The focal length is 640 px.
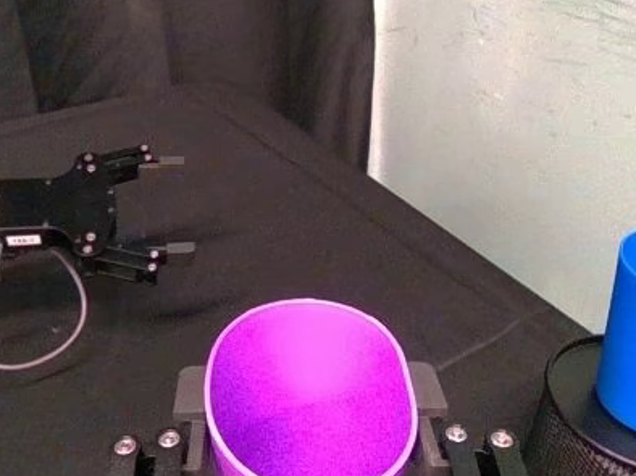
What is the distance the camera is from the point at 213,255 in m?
0.565

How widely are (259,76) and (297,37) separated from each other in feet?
0.269

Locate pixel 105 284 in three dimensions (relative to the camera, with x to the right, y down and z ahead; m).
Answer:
(-0.178, 0.039, 0.524)

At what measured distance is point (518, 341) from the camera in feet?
1.622

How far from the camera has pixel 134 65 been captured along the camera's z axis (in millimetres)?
847

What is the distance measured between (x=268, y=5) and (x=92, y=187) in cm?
55.8

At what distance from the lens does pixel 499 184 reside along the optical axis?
2.995ft

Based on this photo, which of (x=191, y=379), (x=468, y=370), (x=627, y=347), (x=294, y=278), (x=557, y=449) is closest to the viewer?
(x=191, y=379)

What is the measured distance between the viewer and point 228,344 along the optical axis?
15.9 centimetres

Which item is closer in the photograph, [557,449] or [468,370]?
[557,449]

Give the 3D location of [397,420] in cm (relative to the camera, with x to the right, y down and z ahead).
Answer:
(1.9, 4.4, 16.0)

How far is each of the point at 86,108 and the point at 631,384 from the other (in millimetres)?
711

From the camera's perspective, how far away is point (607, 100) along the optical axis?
2.389 ft

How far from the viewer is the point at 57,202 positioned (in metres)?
0.408

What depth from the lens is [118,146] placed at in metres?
0.724

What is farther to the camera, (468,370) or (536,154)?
(536,154)

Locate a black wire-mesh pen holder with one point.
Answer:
(617, 475)

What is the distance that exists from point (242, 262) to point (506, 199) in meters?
0.485

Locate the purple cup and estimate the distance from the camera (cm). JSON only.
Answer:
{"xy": [310, 417], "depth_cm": 17.7}
